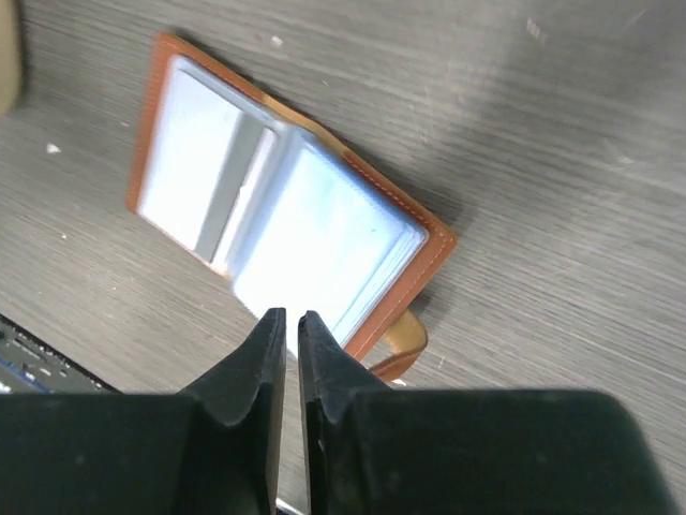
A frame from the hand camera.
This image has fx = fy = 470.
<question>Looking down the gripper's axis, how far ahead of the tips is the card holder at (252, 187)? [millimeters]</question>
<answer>80mm.</answer>
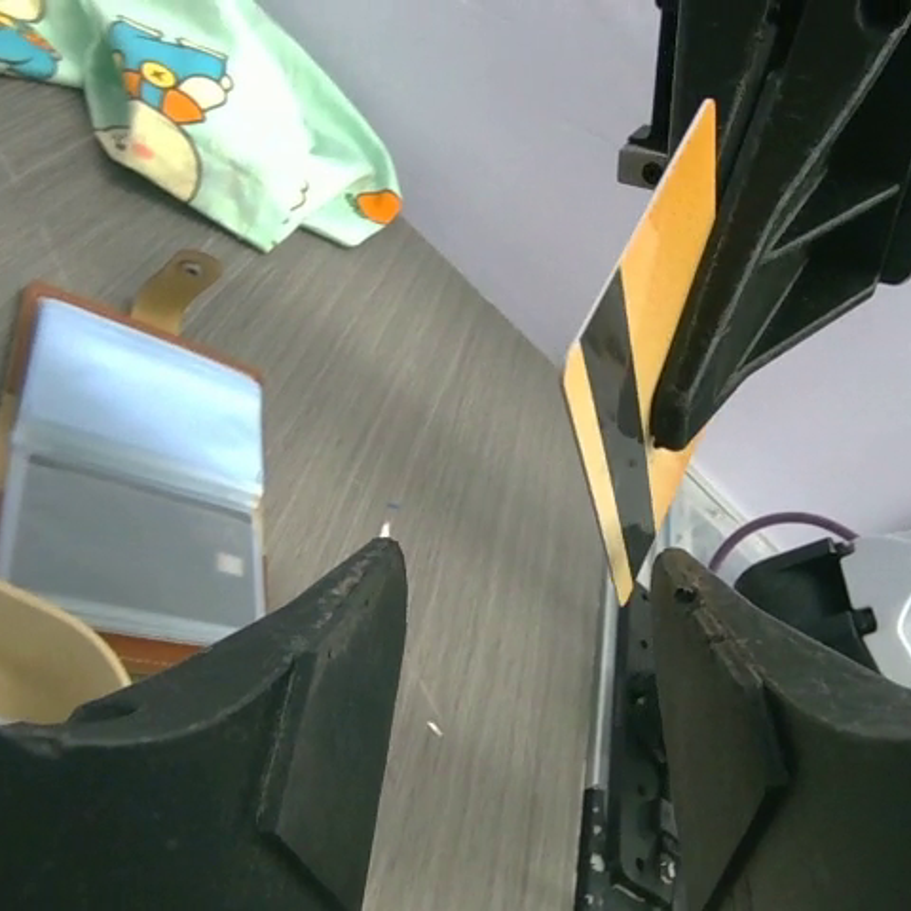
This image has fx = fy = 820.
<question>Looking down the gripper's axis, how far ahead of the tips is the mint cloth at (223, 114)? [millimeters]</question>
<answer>315mm.</answer>
